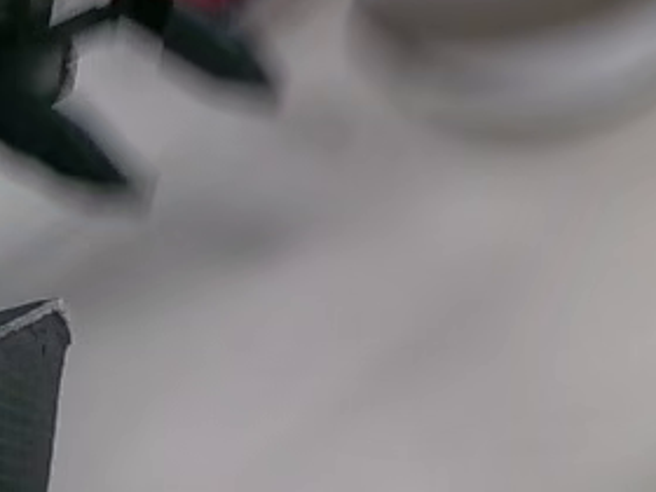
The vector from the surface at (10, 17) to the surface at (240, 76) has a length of 0.08 metres.
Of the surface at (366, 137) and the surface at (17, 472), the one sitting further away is the surface at (366, 137).
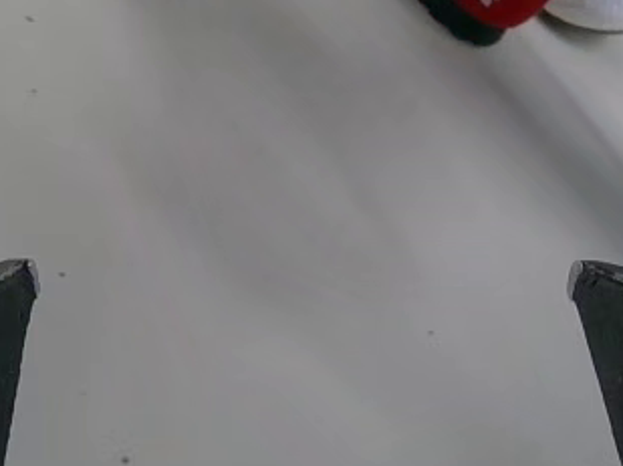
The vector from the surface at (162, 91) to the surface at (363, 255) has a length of 0.08 metres.
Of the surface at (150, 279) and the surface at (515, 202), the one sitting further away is the surface at (515, 202).
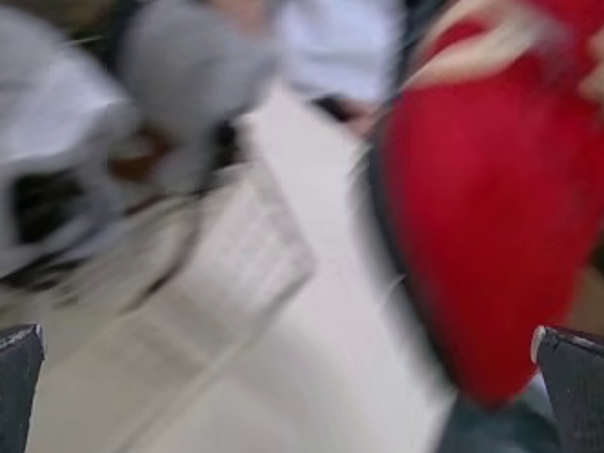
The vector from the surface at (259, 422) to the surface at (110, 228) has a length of 0.23 metres.
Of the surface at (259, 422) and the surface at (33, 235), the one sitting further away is the surface at (259, 422).
